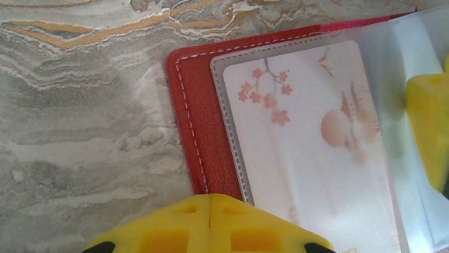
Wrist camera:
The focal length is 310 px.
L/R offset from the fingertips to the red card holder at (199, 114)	0.3cm left
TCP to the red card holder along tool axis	1.5cm
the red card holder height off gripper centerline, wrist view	2.6cm up
